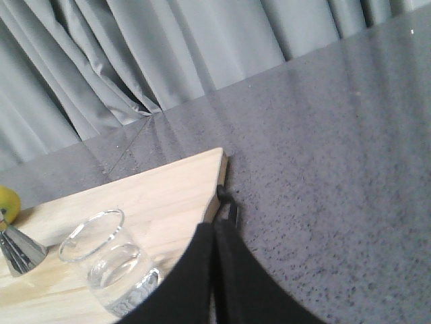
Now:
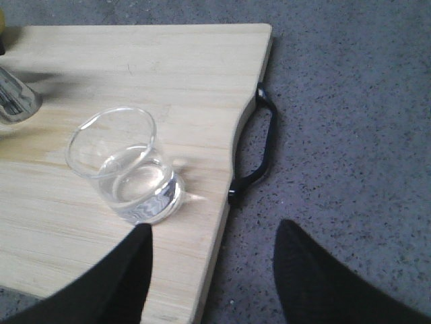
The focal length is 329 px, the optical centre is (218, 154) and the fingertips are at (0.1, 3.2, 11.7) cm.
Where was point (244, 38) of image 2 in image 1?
[203, 161]
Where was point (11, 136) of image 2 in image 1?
[20, 283]
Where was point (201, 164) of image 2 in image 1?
[176, 253]
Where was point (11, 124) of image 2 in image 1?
[21, 275]
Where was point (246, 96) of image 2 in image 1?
[208, 196]
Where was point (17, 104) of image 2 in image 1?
[29, 257]
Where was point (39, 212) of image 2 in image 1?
out of view
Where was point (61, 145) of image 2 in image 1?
[62, 277]
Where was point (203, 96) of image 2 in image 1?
[176, 207]
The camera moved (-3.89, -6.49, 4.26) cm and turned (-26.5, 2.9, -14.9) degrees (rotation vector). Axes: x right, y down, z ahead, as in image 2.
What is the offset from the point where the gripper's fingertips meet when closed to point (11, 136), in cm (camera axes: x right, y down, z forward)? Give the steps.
Same point in image 1: (20, 283)
Lens distortion: small
With the camera's turn undone = (20, 283) rotated by (26.5, -2.9, 14.9) degrees = (-3, 71)
Shift in y = 71 − 136 = -65 px
Pixels from centre = 71 − 154 = -83 px
Depth = (focal length × move down − pixels from centre × move ahead) / shift = (329 × (-6.49) − (-83) × 4.26) / (-65) = (-2135.21 − (-353.58)) / (-65) = -1781.63 / (-65) = 27.4 cm
Right of the camera ≈ -17.0 cm
Down from the camera ≈ -1.6 cm
From the fingertips = (right, down, depth) − fingertips = (-17.0, -1.6, 27.4) − (0.1, 3.2, 11.7) = (-17.1, -4.8, 15.7) cm
If I closed now, would that point be between the fingertips? no
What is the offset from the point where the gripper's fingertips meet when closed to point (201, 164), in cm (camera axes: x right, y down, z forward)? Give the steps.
Same point in image 1: (176, 253)
Lens distortion: small
With the camera's turn undone = (176, 253) rotated by (26.5, -2.9, 14.9) degrees = (156, 83)
Shift in y = 83 − 164 = -81 px
Pixels from centre = 83 − 154 = -71 px
Depth = (focal length × move down − pixels from centre × move ahead) / shift = (329 × (-6.49) − (-71) × 4.26) / (-81) = (-2135.21 − (-302.46)) / (-81) = -1832.75 / (-81) = 22.6 cm
Right of the camera = (x − centre x) × depth / focal length = (201 − 218) × 22.6 / 329 = -1.2 cm
Down from the camera = (y − centre y) × depth / focal length = (164 − 154) × 22.6 / 329 = 0.7 cm
From the fingertips = (right, down, depth) − fingertips = (-1.2, 0.7, 22.6) − (0.1, 3.2, 11.7) = (-1.3, -2.5, 10.9) cm
If I closed now, would that point be between the fingertips? no
